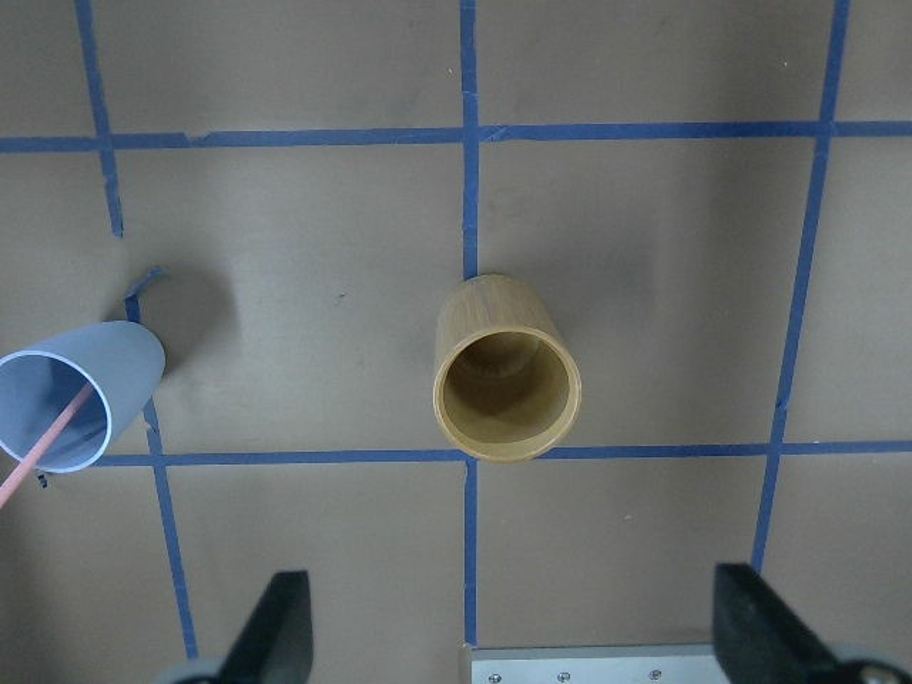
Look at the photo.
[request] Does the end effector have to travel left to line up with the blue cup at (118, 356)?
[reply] Yes
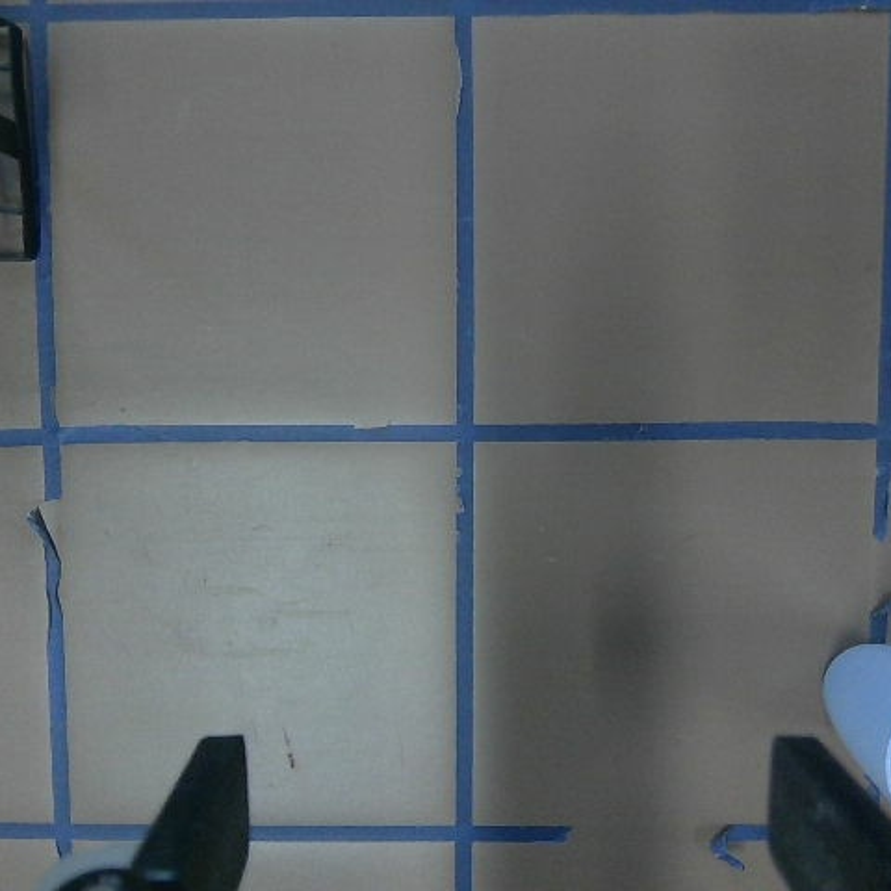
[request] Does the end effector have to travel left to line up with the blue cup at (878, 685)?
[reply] No
